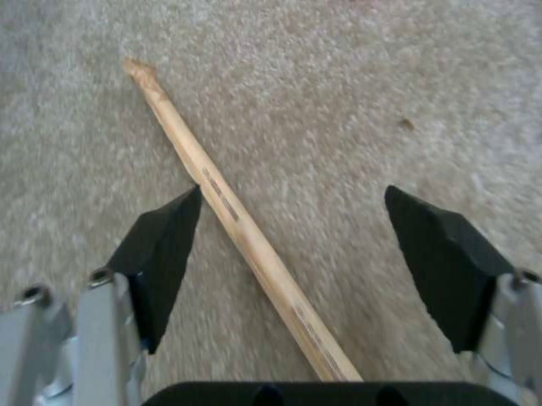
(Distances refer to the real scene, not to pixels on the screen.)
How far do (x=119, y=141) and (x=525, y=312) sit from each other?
0.220 meters

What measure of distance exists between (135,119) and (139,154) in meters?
0.025

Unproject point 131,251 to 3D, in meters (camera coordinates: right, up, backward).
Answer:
(-0.044, -0.012, -0.087)

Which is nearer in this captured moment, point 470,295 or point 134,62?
point 470,295

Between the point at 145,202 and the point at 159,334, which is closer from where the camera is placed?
the point at 159,334

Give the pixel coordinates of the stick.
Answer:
(237, 225)

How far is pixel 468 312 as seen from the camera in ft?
0.278

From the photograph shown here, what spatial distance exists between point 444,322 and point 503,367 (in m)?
0.020

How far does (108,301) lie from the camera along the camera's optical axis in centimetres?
7.2

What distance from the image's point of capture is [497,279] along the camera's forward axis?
7.9 centimetres

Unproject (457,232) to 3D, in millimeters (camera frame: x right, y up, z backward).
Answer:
(65, -7, -93)

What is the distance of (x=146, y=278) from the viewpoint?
8.2 cm

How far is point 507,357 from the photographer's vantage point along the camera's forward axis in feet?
0.246

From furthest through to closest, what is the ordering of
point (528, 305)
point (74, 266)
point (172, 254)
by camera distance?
point (74, 266), point (172, 254), point (528, 305)

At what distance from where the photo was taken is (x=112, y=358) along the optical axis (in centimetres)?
6.2

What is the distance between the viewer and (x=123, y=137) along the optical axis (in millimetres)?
195

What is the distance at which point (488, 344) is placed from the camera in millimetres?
80
